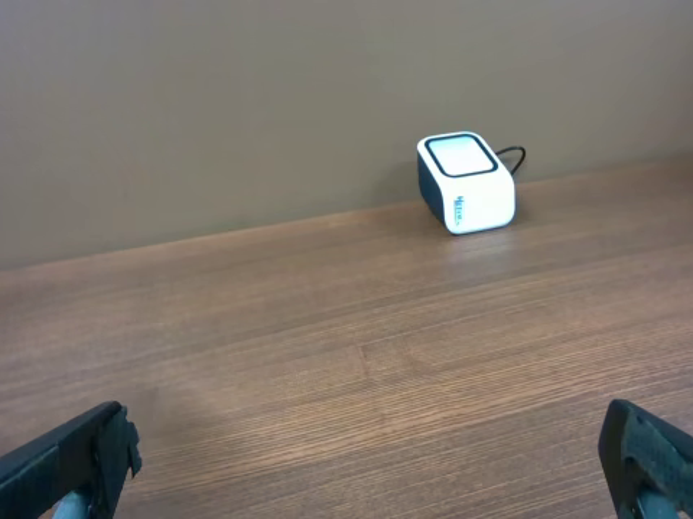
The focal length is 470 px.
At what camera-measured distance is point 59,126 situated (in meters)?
0.551

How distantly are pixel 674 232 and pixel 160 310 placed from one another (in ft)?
1.802

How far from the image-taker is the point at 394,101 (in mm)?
601

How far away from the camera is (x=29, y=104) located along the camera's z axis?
535 millimetres

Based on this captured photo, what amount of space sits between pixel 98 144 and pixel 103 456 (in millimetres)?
567

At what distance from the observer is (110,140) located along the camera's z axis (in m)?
0.567

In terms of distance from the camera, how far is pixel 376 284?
0.468 metres

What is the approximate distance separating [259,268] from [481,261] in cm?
24.1

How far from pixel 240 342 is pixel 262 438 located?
114mm

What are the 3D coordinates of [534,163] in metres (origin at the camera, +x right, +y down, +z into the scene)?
(0.277, -0.141, 0.674)

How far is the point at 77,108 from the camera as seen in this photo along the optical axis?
54.5cm

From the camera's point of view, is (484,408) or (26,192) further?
(26,192)

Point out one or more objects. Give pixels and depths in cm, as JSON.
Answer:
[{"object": "brown wall", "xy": [194, 87], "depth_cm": 55.6}]

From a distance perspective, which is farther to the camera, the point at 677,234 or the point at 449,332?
the point at 677,234

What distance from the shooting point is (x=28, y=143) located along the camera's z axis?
55.3 centimetres

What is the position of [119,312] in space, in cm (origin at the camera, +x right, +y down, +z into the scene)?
(-22.7, 5.3, 47.8)

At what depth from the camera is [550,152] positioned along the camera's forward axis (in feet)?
2.195

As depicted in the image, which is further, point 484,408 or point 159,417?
point 159,417
